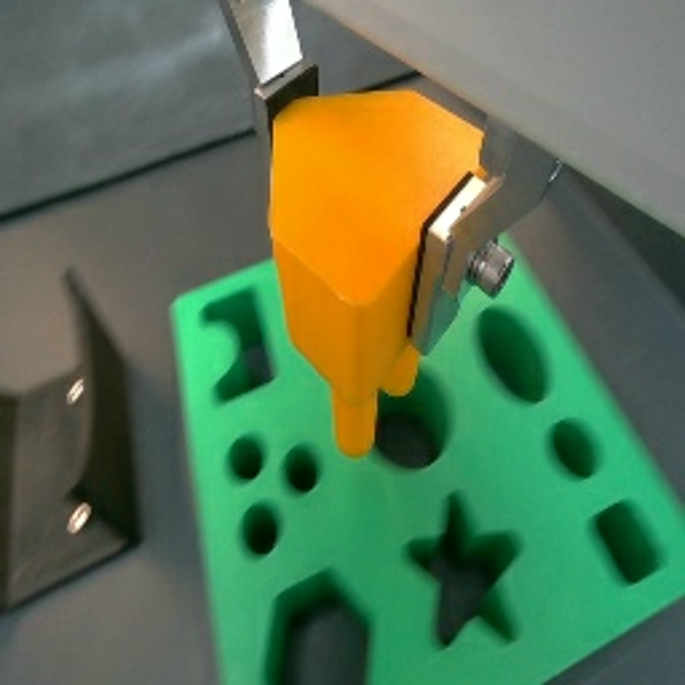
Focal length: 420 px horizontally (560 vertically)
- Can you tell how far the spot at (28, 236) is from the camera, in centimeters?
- 39.7 cm
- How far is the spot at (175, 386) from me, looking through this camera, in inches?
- 12.5 in
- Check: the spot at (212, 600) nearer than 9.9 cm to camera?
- No
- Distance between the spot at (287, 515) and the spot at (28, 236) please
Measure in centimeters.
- 35.4 cm
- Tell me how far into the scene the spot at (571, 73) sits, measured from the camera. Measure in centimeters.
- 6.4 cm
